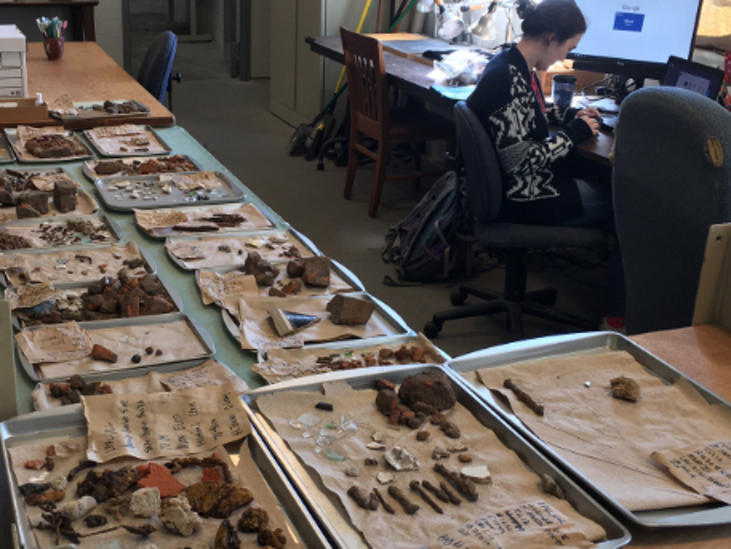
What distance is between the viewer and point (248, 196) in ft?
8.96

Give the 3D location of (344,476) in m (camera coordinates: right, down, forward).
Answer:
(-0.03, 0.28, 1.31)

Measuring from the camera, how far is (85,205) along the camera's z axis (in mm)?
2571

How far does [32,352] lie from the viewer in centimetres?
169

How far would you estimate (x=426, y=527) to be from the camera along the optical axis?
4.00 feet

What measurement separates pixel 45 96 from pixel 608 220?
2274 millimetres

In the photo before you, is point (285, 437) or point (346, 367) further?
point (346, 367)

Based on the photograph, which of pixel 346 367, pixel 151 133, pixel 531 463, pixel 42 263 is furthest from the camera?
pixel 151 133

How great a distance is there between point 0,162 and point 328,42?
2.90 metres

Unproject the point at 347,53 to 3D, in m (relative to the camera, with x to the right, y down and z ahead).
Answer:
(-0.10, -1.15, 4.98)

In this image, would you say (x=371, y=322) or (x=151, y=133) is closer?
(x=371, y=322)

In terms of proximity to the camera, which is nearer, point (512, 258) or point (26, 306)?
point (26, 306)

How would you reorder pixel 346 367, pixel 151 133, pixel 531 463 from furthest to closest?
1. pixel 151 133
2. pixel 346 367
3. pixel 531 463

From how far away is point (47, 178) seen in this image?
9.11ft

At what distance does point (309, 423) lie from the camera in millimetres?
1432

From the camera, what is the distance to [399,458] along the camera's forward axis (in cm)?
135

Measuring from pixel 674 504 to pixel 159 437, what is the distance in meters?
0.73

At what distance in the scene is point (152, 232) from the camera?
7.81 ft

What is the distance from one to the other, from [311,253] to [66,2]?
5.38 meters

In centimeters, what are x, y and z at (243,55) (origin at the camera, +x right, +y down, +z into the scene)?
(-107, -191, 830)

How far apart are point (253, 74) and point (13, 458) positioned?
740 centimetres

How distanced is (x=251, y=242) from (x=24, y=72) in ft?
5.67

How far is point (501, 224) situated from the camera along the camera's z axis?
3.42 metres
